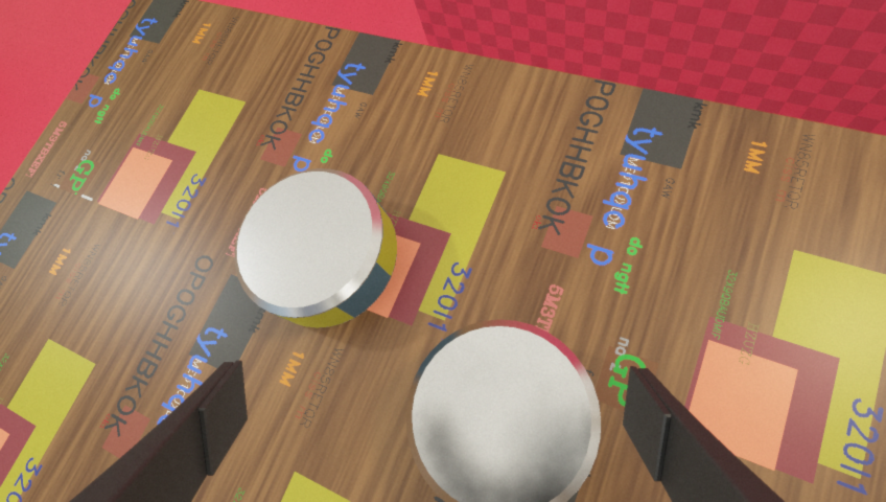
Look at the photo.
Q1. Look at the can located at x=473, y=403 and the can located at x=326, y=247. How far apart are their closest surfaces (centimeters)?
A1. 5 cm

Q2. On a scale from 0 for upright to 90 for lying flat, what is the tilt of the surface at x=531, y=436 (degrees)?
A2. 90°

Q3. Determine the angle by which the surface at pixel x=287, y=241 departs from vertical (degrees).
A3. 90°

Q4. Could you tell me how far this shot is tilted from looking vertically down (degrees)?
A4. 23°

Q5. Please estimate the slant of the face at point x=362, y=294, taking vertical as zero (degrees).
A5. 0°

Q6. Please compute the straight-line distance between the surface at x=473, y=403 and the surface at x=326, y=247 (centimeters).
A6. 11 cm

